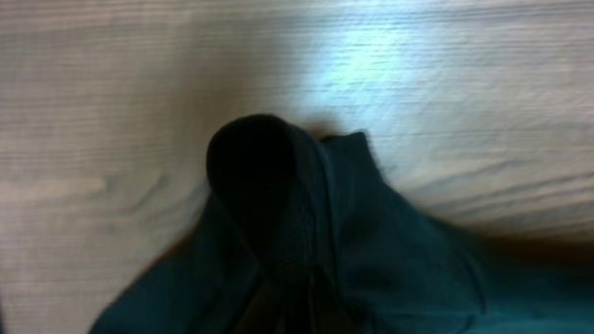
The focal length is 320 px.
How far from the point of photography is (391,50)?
0.598 feet

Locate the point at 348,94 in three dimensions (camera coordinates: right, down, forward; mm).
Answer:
(31, -43, 189)

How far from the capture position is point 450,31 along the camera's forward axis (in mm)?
180

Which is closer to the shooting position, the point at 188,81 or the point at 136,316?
the point at 188,81

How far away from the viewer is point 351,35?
0.18 m

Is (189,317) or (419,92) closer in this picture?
(419,92)

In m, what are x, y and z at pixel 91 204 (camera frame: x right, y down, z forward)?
(-0.134, 0.024, 0.206)

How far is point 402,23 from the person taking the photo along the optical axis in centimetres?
17.9

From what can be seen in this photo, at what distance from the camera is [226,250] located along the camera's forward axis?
211mm

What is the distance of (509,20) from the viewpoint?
179 mm

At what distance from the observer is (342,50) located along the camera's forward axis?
0.18 metres

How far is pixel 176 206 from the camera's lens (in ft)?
0.68

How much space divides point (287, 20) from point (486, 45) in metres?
0.12

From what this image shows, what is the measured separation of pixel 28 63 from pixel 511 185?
12.10 inches

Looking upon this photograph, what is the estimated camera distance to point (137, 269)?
0.716 feet

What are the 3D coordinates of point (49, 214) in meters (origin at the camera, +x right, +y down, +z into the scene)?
(-0.162, 0.031, 0.207)

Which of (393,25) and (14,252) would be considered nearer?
(393,25)

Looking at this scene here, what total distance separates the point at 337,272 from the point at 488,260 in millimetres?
106

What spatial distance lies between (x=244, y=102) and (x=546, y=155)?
0.644 feet

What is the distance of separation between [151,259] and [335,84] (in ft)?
0.55

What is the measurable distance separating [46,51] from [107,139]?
0.190 ft
